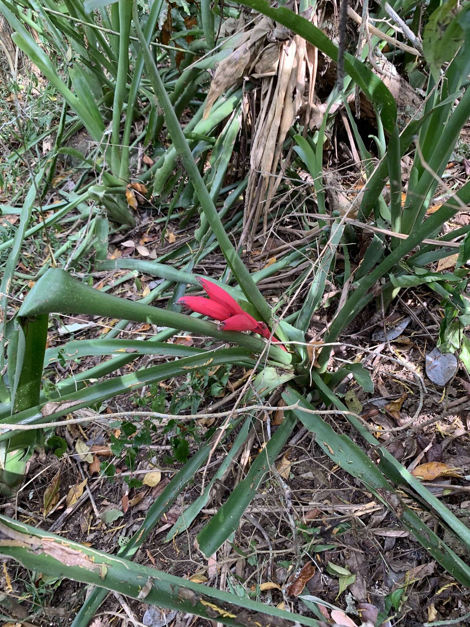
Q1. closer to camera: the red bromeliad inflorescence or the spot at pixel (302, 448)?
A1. The red bromeliad inflorescence.

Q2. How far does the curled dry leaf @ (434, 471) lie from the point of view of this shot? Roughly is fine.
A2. 36 inches.

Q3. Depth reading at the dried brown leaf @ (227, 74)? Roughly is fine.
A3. 44 inches.

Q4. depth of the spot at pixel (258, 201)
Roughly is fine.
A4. 46 inches.

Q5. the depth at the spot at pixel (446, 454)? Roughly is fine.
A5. 37 inches.

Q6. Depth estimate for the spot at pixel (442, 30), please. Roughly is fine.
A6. 19 inches.

